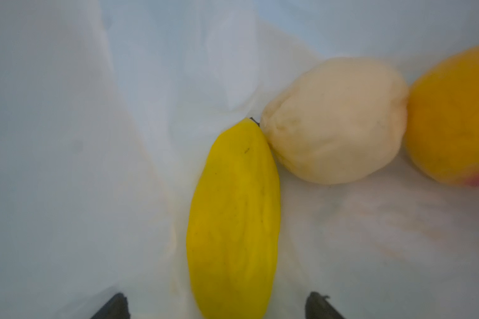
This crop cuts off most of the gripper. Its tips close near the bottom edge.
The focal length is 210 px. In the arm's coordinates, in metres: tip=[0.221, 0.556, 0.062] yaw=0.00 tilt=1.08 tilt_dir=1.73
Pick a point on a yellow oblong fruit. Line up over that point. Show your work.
Yellow oblong fruit: pixel (233, 235)
Going straight down, the gripper lands at: (219, 305)
Error right in the picture ~ 0.012 m
Error up in the picture ~ 0.028 m
Picture right, in the arm's axes = (cos(yaw), sin(yaw)) = (cos(0.00), sin(0.00)) = (1.000, 0.000)
Picture up, in the arm's axes = (-sin(yaw), cos(yaw)) = (0.000, 1.000)
Move = error right * picture right + error up * picture up = 0.012 * (1.000, 0.000) + 0.028 * (0.000, 1.000) = (0.012, 0.028) m
Target = tip + move = (0.221, 0.556) + (0.012, 0.028) = (0.233, 0.584) m
Distance to move = sqrt(0.012**2 + 0.028**2) = 0.030 m
Lined up before the move (within 0.02 m)? 0.030 >= 0.02, so no
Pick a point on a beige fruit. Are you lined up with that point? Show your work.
Beige fruit: pixel (335, 120)
Going straight down, the gripper lands at: (219, 305)
Error right in the picture ~ 0.070 m
Error up in the picture ~ 0.074 m
Picture right, in the arm's axes = (cos(yaw), sin(yaw)) = (cos(0.00), sin(0.00)) = (1.000, 0.000)
Picture up, in the arm's axes = (-sin(yaw), cos(yaw)) = (0.000, 1.000)
Move = error right * picture right + error up * picture up = 0.070 * (1.000, 0.000) + 0.074 * (0.000, 1.000) = (0.070, 0.074) m
Target = tip + move = (0.221, 0.556) + (0.070, 0.074) = (0.291, 0.630) m
Distance to move = sqrt(0.070**2 + 0.074**2) = 0.102 m
Lined up (within 0.02 m)? 0.102 >= 0.02, so no
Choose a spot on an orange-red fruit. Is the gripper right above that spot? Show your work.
Orange-red fruit: pixel (459, 117)
Going straight down, the gripper lands at: (219, 305)
Error right in the picture ~ 0.120 m
Error up in the picture ~ 0.065 m
Picture right, in the arm's axes = (cos(yaw), sin(yaw)) = (cos(0.00), sin(0.00)) = (1.000, 0.000)
Picture up, in the arm's axes = (-sin(yaw), cos(yaw)) = (0.000, 1.000)
Move = error right * picture right + error up * picture up = 0.120 * (1.000, 0.000) + 0.065 * (0.000, 1.000) = (0.120, 0.065) m
Target = tip + move = (0.221, 0.556) + (0.120, 0.065) = (0.341, 0.621) m
Distance to move = sqrt(0.120**2 + 0.065**2) = 0.136 m
Lined up (within 0.02 m)? 0.136 >= 0.02, so no
